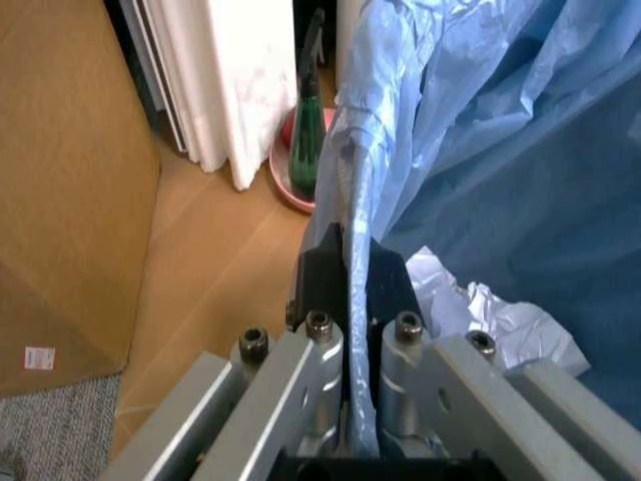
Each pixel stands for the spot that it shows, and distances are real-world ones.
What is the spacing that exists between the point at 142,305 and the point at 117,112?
0.242 metres

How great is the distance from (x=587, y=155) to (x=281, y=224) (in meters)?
0.495

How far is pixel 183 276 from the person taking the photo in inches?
22.79

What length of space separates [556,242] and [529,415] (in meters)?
0.209

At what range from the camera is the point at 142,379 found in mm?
496

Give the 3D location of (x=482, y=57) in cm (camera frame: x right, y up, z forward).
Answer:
(7.5, 6.4, 14.8)

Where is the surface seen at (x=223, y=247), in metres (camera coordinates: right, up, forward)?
(-0.177, -0.005, 0.607)

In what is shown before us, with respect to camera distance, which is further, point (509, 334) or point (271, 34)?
point (271, 34)

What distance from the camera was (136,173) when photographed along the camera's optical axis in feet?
1.928

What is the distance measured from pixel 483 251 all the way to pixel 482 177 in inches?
2.27

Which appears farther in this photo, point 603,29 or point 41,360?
point 41,360

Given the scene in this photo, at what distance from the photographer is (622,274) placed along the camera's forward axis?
0.675 feet

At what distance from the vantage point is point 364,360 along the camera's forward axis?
93 mm

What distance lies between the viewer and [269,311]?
21.74 inches

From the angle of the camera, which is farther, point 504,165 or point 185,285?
point 185,285

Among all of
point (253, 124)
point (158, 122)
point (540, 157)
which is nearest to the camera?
point (540, 157)

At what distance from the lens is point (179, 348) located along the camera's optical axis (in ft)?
1.699

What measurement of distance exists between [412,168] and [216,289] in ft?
1.511

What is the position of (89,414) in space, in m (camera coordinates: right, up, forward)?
(-0.336, -0.188, 0.474)

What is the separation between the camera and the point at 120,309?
1.644 ft

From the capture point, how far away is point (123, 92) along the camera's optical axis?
1.798 ft

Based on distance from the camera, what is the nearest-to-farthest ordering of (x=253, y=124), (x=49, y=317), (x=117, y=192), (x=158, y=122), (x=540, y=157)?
(x=540, y=157)
(x=49, y=317)
(x=117, y=192)
(x=253, y=124)
(x=158, y=122)

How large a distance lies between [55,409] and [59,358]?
78 millimetres
